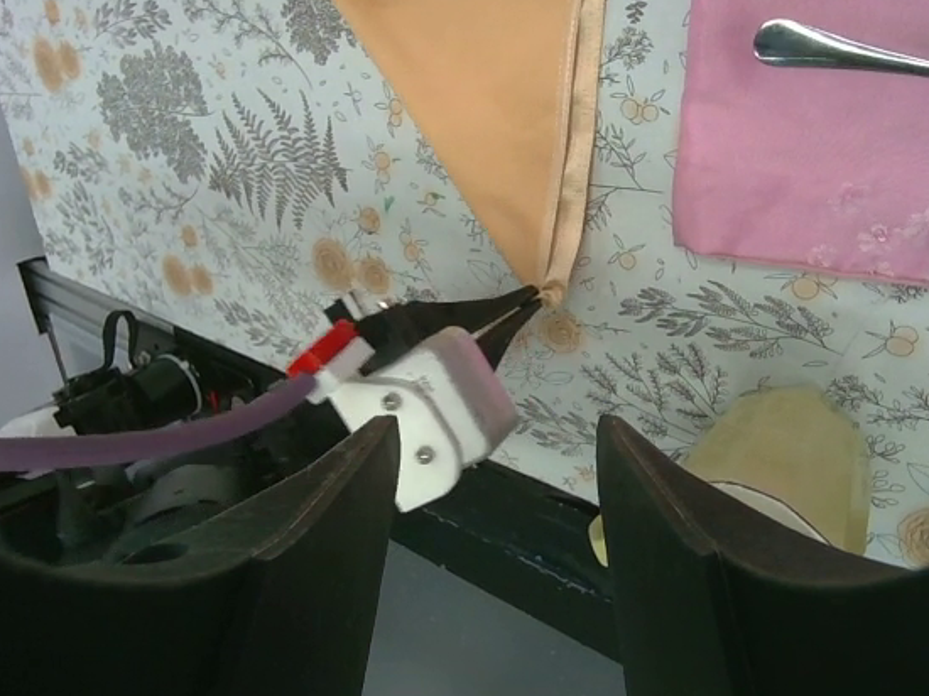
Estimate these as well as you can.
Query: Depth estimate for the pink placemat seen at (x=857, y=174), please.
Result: roughly 275 mm
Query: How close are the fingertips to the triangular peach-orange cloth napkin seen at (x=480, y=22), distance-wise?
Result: roughly 272 mm
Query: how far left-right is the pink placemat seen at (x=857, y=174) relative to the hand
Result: right by 149 mm
